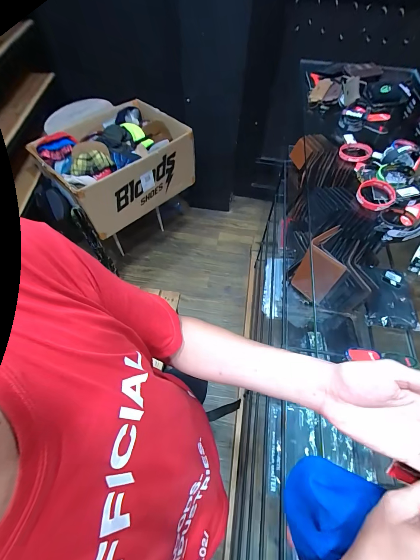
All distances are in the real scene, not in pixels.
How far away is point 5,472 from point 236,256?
1787 mm

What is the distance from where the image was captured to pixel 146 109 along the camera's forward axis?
1.458 metres

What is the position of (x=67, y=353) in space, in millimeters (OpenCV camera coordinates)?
(-117, 61, 218)

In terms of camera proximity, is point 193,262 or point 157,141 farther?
point 193,262

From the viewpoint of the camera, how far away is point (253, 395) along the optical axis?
4.392 feet

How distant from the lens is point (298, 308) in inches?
41.04

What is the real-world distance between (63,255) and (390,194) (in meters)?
0.615

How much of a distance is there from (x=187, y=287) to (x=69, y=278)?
1594 millimetres

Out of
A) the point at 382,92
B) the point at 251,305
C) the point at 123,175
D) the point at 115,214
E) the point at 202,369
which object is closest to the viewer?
the point at 202,369

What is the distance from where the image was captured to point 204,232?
2058mm

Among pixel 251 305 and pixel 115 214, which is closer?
pixel 115 214

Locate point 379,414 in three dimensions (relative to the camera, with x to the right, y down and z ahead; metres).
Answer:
(0.170, 0.135, 0.266)

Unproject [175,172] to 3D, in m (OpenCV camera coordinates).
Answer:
(-0.191, -0.599, 1.473)

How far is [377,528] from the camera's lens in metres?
0.231

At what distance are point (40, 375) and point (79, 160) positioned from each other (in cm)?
121.9

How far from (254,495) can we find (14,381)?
4.115 feet

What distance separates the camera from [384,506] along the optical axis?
240 millimetres

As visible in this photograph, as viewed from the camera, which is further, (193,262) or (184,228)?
(184,228)

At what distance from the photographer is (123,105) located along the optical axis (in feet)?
4.621

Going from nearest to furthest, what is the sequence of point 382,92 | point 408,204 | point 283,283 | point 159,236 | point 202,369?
point 202,369 → point 408,204 → point 382,92 → point 283,283 → point 159,236

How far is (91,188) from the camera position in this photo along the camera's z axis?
1199 millimetres

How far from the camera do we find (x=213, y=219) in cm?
215.2

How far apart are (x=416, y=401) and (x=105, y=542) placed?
298mm
